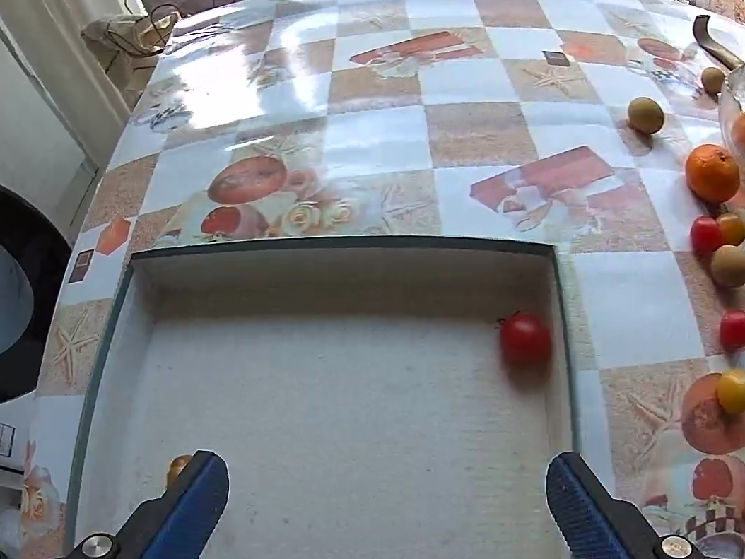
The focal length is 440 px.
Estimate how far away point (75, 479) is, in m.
0.153
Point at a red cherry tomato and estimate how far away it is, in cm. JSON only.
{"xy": [524, 338], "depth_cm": 17.5}
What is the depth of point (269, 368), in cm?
19.8
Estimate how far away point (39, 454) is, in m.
0.196
